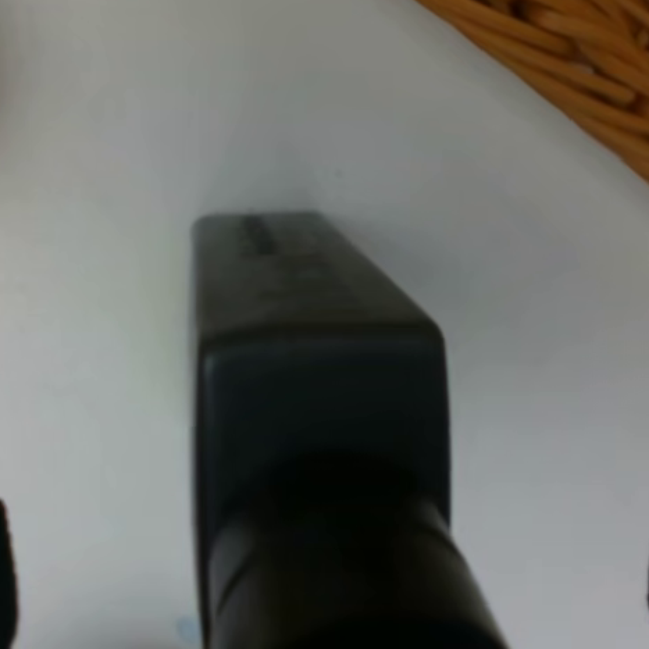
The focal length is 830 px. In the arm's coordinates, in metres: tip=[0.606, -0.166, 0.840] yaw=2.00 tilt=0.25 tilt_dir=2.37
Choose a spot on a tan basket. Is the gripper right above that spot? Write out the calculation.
Tan basket: pixel (633, 78)
Going straight down, the gripper lands at: (227, 326)
Gap right in the picture: about 0.061 m
Gap up in the picture: about 0.061 m
Picture right, in the arm's axes = (cos(yaw), sin(yaw)) = (cos(2.00), sin(2.00)) = (-0.416, 0.909)
Picture up, in the arm's axes = (-sin(yaw), cos(yaw)) = (-0.909, -0.416)
Move = gap right * picture right + gap up * picture up = 0.061 * (-0.416, 0.909) + 0.061 * (-0.909, -0.416) = (-0.081, 0.030) m
Target = tip + move = (0.606, -0.166) + (-0.081, 0.030) = (0.525, -0.136) m
Length of the move = sqrt((-0.081)^2 + 0.030^2) = 0.086 m
Lined up (within 0.02 m)? 0.086 >= 0.02, so no
